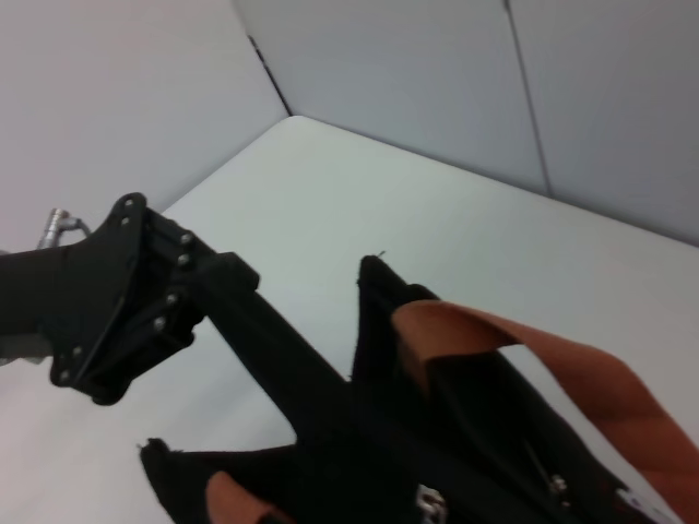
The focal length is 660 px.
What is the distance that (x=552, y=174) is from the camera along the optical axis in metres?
0.53

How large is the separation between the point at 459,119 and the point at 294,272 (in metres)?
0.20

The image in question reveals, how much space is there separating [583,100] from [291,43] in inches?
14.37

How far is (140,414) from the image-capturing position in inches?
21.58

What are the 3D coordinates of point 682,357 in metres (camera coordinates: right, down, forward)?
(0.197, 0.057, 0.406)

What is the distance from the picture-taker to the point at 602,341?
0.43 metres

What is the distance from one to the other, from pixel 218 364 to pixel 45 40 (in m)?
0.36

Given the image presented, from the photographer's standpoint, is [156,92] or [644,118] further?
[156,92]

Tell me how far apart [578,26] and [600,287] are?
0.18m

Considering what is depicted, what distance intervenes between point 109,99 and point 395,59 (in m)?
0.32

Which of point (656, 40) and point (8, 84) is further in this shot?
point (8, 84)

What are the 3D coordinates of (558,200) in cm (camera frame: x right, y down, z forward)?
(16.7, -5.3, 55.0)

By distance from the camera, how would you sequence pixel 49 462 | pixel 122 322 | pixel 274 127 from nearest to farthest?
pixel 122 322
pixel 49 462
pixel 274 127

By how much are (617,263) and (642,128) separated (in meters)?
0.10

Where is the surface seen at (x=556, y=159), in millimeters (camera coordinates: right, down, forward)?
(153, -80, 511)

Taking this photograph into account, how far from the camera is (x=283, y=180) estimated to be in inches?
28.42

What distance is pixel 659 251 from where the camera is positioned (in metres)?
0.47

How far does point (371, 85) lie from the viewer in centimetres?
64.0

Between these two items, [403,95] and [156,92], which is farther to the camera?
[156,92]

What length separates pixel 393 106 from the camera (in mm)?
639

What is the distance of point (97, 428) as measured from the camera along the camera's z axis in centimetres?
55.4

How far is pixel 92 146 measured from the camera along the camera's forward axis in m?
0.71

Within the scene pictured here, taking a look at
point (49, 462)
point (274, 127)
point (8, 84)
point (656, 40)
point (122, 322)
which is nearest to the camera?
point (122, 322)
